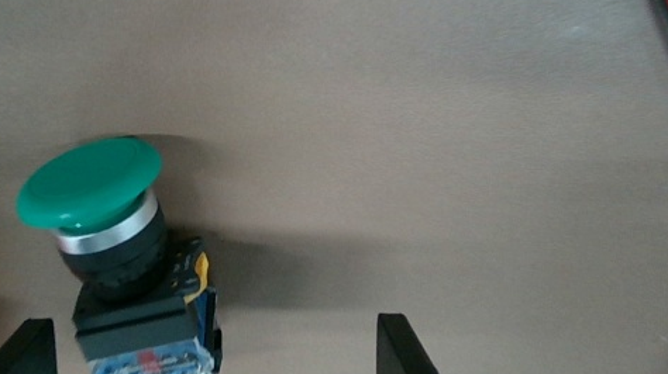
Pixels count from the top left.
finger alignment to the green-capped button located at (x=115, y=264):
0.026 meters to the left, 0.026 meters up.
